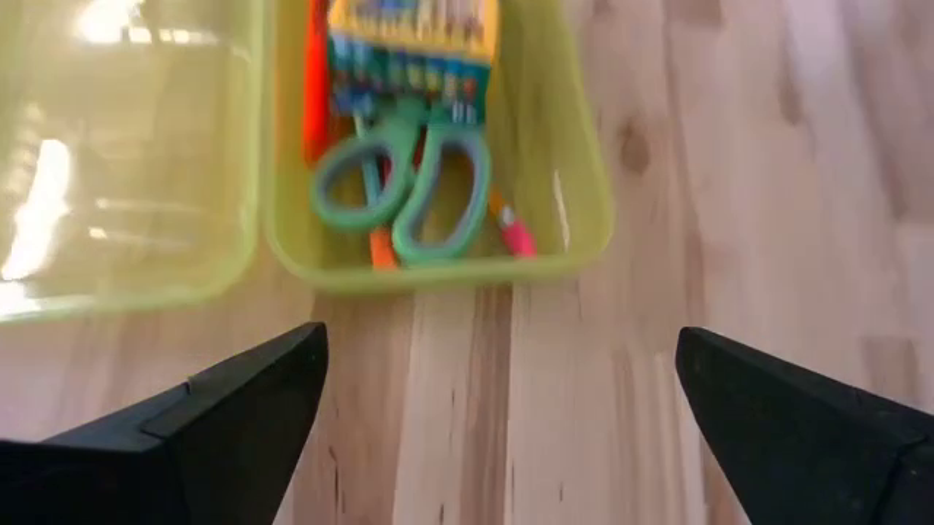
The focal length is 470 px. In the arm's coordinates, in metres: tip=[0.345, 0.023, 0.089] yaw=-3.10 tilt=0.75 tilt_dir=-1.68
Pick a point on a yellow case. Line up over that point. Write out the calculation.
Yellow case: pixel (575, 219)
Where the gripper would land: (463, 398)
Offset right in the image ≈ 0.057 m
Offset up in the image ≈ 0.089 m
Image right, in the arm's axes = (cos(yaw), sin(yaw)) = (cos(-3.10), sin(-3.10)) = (-0.999, -0.042)
Image up, in the arm's axes = (-sin(yaw), cos(yaw)) = (0.042, -0.999)
Move = offset right × image right + offset up × image up = 0.057 × (-0.999, -0.042) + 0.089 × (0.042, -0.999) = (-0.053, -0.091) m
New position = tip + move = (0.345, 0.023) + (-0.053, -0.091) = (0.292, -0.068) m
Length of the move = √((-0.053)² + (-0.091)²) = 0.105 m
Lined up before the move (within 0.02 m)? 0.105 ≥ 0.02, so no
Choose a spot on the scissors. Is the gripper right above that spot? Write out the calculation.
Scissors: pixel (416, 184)
Where the gripper would land: (463, 398)
Offset right in the image ≈ -0.024 m
Offset up in the image ≈ 0.088 m
Image right, in the arm's axes = (cos(yaw), sin(yaw)) = (cos(-3.10), sin(-3.10)) = (-0.999, -0.042)
Image up, in the arm's axes = (-sin(yaw), cos(yaw)) = (0.042, -0.999)
Move = offset right × image right + offset up × image up = -0.024 × (-0.999, -0.042) + 0.088 × (0.042, -0.999) = (0.028, -0.087) m
New position = tip + move = (0.345, 0.023) + (0.028, -0.087) = (0.373, -0.064) m
Length of the move = √(0.028² + (-0.087)²) = 0.091 m
Lined up (within 0.02 m)? 0.091 ≥ 0.02, so no
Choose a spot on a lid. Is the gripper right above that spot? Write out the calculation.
Lid: pixel (132, 146)
Where the gripper would land: (463, 398)
Offset right in the image ≈ -0.155 m
Offset up in the image ≈ 0.109 m
Image right, in the arm's axes = (cos(yaw), sin(yaw)) = (cos(-3.10), sin(-3.10)) = (-0.999, -0.042)
Image up, in the arm's axes = (-sin(yaw), cos(yaw)) = (0.042, -0.999)
Move = offset right × image right + offset up × image up = -0.155 × (-0.999, -0.042) + 0.109 × (0.042, -0.999) = (0.159, -0.102) m
New position = tip + move = (0.345, 0.023) + (0.159, -0.102) = (0.504, -0.079) m
Length of the move = √(0.159² + (-0.102)²) = 0.189 m
Lined up (within 0.02 m)? 0.189 ≥ 0.02, so no
